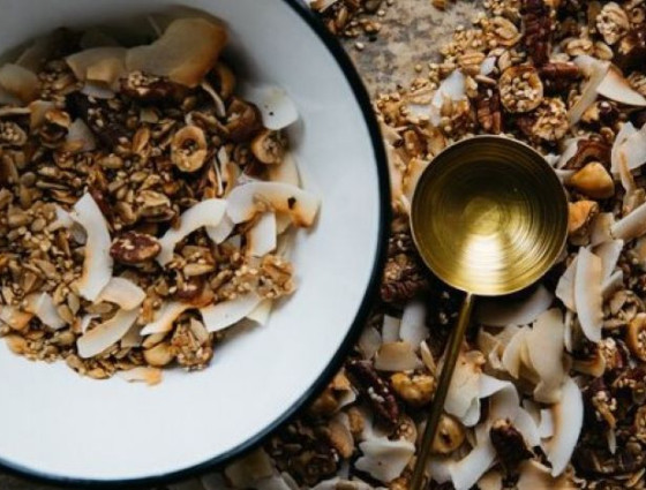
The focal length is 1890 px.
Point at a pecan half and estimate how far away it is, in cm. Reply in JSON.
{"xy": [374, 390], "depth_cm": 59.2}
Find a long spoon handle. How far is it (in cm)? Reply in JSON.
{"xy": [442, 390], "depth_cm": 58.5}
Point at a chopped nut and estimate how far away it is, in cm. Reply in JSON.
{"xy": [134, 248], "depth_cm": 56.6}
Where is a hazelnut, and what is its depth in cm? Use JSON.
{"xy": [188, 149], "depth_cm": 57.0}
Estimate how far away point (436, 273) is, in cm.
59.1
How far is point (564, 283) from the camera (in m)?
0.59
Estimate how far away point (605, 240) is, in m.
0.59
